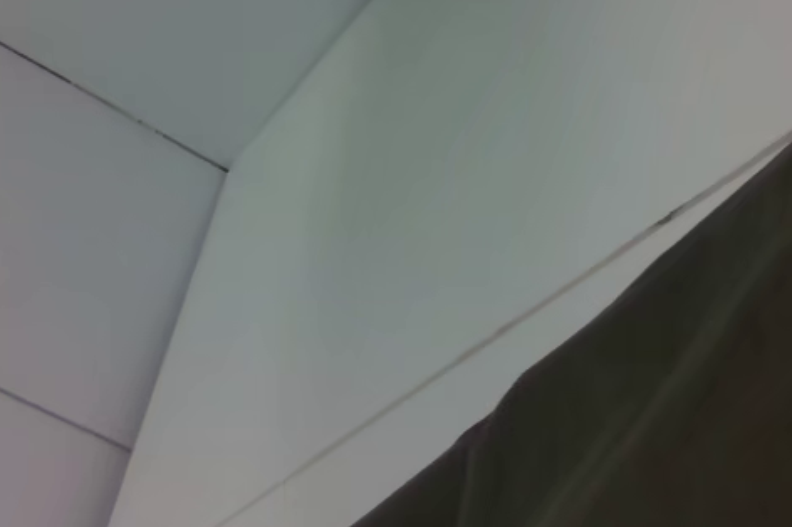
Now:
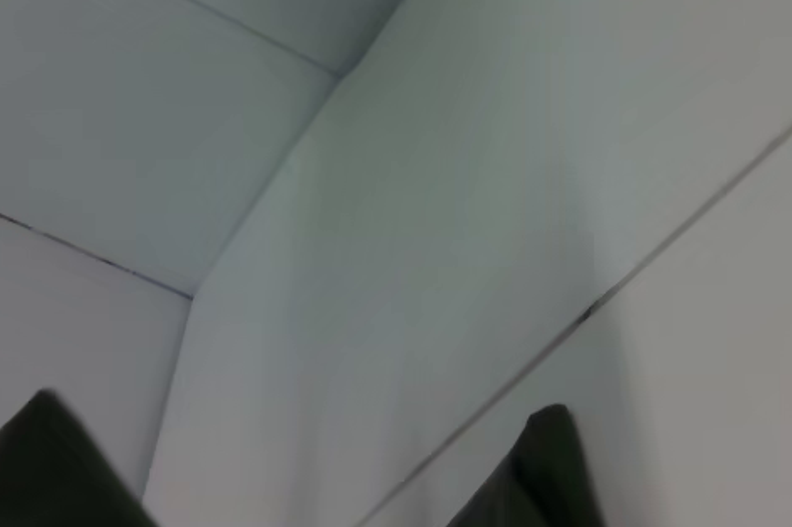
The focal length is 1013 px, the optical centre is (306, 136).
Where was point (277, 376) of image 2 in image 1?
[314, 254]
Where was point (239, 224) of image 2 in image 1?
[280, 100]
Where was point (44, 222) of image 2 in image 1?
[84, 77]
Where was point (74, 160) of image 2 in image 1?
[120, 16]
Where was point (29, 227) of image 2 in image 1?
[68, 80]
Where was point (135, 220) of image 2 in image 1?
[175, 85]
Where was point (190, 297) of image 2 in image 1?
[225, 169]
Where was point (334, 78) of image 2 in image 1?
out of view
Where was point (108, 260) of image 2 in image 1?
[144, 123]
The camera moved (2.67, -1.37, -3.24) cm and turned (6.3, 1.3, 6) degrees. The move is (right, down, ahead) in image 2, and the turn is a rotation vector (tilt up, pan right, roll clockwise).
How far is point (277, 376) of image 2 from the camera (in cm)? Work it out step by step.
Same point in image 1: (314, 254)
Lens distortion: small
Corrected for the turn = (314, 254) rotated by (-6.3, -1.3, -6) degrees = (309, 368)
Shift in x = 309 - 277 = 32 px
Pixels from centre = 309 - 306 = 3 px
Depth = (focal length * move right - pixels from centre * move ahead) / shift = (1013 * 2.67 - 3 * (-3.24)) / 32 = (2704.71 - (-9.72)) / 32 = 2714.43 / 32 = 84.8 cm
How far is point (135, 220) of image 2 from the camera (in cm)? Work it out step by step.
Same point in image 1: (175, 85)
Lens distortion: small
Corrected for the turn = (175, 85) rotated by (-6.3, -1.3, -6) degrees = (153, 212)
Shift in x = 153 - 135 = 18 px
Pixels from centre = 153 - 306 = -153 px
Depth = (focal length * move right - pixels from centre * move ahead) / shift = (1013 * 2.67 - (-153) * (-3.24)) / 18 = (2704.71 - 495.72) / 18 = 2208.99 / 18 = 122.7 cm
